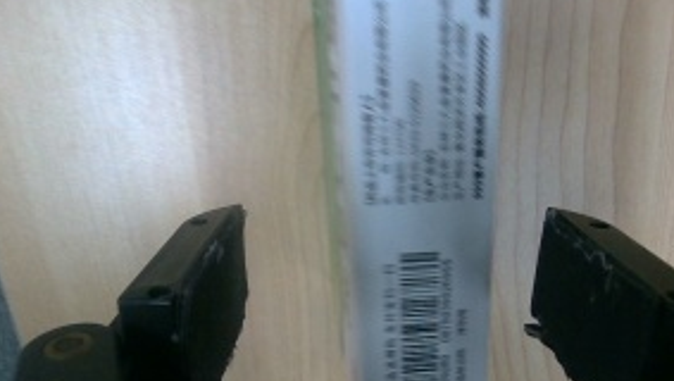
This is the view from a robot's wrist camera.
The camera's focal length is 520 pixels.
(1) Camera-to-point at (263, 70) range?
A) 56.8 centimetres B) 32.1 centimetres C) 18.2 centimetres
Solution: C
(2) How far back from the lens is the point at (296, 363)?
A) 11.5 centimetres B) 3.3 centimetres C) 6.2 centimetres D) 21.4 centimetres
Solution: D
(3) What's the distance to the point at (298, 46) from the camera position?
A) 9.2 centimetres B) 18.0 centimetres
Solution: B
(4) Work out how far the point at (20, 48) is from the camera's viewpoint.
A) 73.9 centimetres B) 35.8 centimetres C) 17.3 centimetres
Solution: C
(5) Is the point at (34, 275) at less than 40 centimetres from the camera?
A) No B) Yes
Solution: B
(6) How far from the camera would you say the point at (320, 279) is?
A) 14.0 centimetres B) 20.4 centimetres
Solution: B
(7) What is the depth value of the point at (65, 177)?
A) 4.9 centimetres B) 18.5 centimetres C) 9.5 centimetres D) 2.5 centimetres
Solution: B
